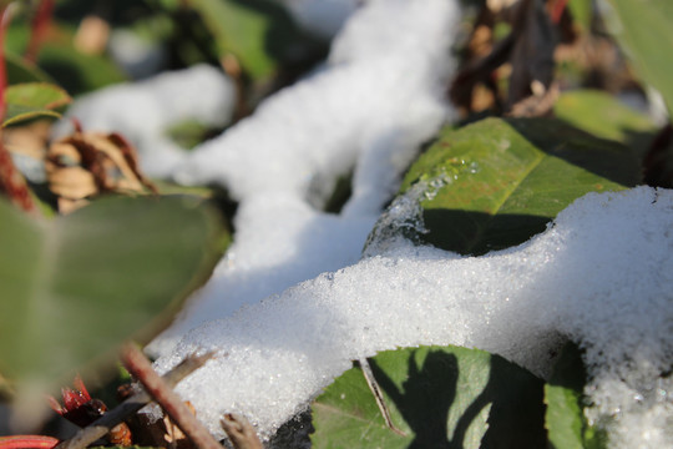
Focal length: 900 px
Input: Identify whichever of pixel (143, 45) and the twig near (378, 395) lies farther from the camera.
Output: pixel (143, 45)
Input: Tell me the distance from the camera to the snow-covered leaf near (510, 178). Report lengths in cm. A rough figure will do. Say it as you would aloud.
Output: twenty-one centimetres
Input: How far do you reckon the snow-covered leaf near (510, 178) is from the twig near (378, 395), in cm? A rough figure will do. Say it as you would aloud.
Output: seven centimetres
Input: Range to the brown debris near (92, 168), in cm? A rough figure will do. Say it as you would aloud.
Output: twenty-five centimetres
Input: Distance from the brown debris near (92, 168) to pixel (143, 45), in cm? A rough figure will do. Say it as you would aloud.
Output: thirteen centimetres
